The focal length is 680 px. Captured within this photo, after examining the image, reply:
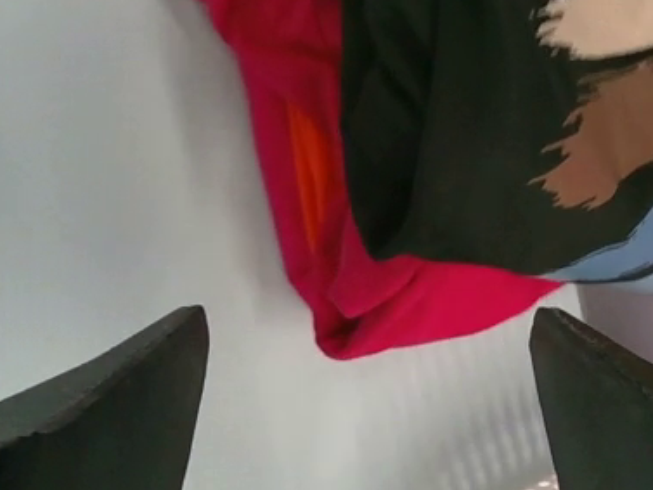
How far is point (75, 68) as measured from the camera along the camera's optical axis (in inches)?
11.32

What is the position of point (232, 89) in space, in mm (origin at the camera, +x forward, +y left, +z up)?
(312, 42, 71)

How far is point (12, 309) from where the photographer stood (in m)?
0.270

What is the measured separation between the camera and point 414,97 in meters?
0.221

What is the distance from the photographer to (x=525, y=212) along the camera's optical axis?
216mm

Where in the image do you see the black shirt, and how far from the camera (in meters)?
(470, 51), 0.214 meters

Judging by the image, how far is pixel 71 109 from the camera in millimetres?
285

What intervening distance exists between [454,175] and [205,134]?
145mm

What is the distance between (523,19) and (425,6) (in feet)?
0.112

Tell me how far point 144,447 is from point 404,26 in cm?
16.8

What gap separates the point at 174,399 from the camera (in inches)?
5.06

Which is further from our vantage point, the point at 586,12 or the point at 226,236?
the point at 226,236

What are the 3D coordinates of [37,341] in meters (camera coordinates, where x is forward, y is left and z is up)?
(0.273, 0.113, -0.038)

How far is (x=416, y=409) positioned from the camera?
345 millimetres

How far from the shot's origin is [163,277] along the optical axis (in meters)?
0.295

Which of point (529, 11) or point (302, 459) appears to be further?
point (302, 459)

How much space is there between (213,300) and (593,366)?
0.713 feet
